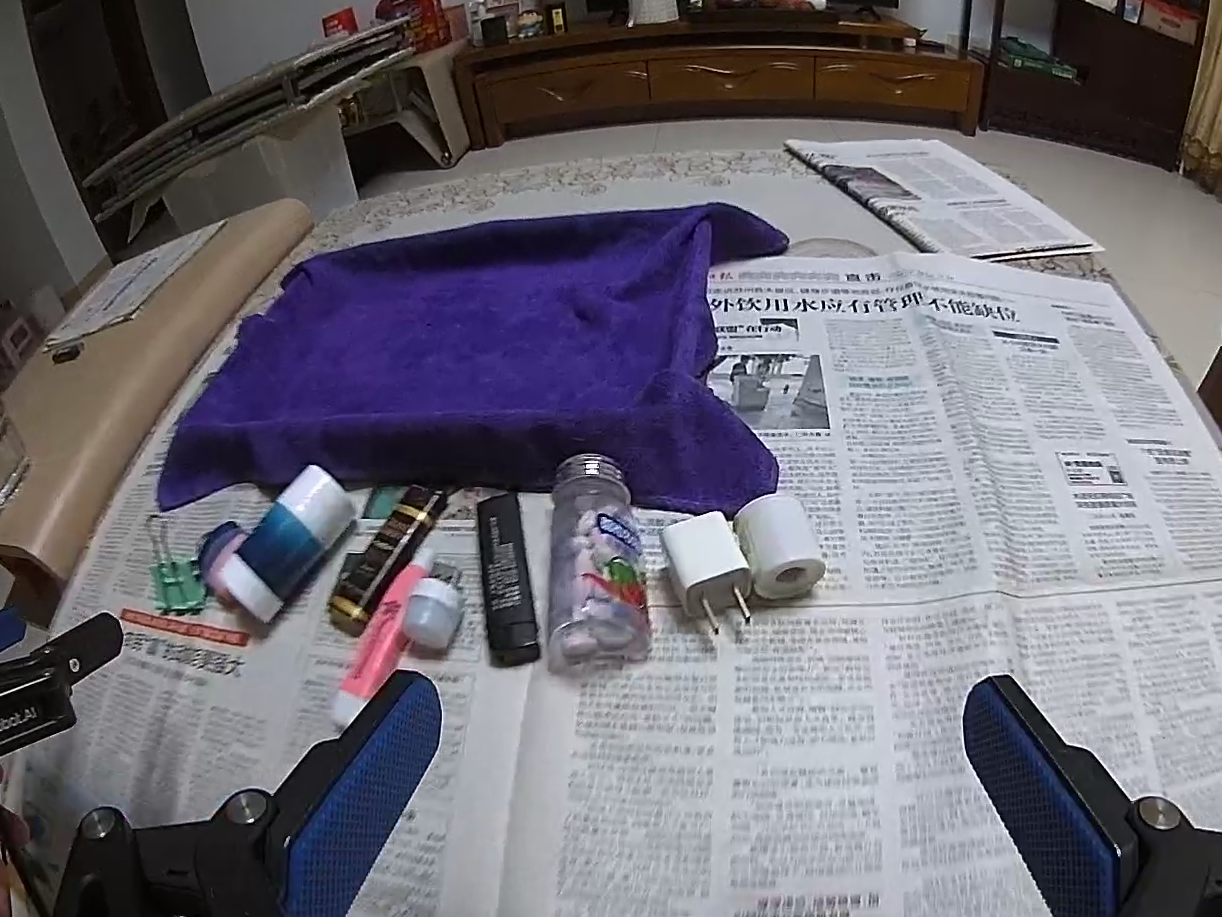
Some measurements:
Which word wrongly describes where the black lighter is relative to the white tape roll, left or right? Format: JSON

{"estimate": "right"}

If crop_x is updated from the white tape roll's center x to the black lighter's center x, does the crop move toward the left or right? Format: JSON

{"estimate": "left"}

